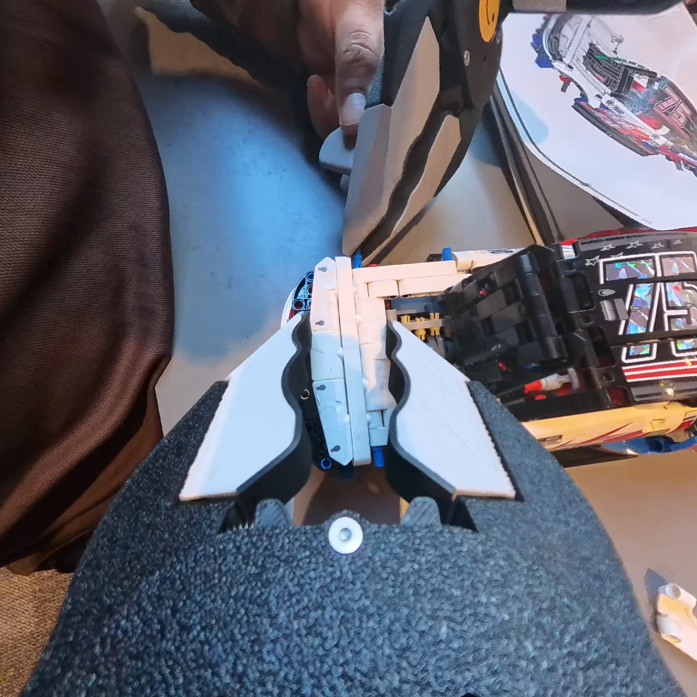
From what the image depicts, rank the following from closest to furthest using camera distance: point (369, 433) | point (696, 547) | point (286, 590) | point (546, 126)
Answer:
point (286, 590), point (369, 433), point (696, 547), point (546, 126)

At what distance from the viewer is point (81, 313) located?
15.1cm

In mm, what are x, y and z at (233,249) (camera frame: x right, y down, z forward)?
(-81, -69, 205)

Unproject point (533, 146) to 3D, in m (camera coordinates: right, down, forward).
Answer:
(0.124, -0.136, 0.197)

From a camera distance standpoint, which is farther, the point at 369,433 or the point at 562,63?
the point at 562,63

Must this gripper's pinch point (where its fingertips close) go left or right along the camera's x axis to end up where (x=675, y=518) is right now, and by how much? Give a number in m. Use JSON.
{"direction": "right", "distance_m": 0.187}

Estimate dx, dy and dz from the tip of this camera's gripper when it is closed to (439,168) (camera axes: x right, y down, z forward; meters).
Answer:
(0.052, -0.088, 0.013)

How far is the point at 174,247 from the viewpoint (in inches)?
8.06

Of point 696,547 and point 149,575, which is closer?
point 149,575

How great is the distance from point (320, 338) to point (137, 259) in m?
0.127

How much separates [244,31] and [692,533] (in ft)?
1.421

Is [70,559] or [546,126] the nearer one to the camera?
[546,126]

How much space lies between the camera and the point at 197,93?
238 millimetres

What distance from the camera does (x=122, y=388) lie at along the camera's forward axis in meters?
0.164

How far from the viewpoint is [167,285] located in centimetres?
18.9

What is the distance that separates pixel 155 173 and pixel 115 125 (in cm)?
2.8

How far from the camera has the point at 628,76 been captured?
0.222 metres

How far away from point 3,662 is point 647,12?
139.2 cm

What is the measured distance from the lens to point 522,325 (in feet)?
0.366

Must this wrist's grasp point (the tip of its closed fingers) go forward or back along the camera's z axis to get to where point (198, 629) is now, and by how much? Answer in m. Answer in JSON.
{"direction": "back", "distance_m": 0.112}

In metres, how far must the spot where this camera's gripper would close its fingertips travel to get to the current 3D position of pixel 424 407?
0.078

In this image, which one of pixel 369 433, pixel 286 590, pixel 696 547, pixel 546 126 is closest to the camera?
pixel 286 590

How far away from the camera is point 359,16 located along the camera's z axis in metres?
0.140

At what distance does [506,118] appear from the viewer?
21.5 cm

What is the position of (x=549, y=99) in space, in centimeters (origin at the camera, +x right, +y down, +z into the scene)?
(14.5, -18.0, 21.1)

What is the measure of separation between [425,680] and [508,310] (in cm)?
11.2

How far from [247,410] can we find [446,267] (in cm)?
12.0
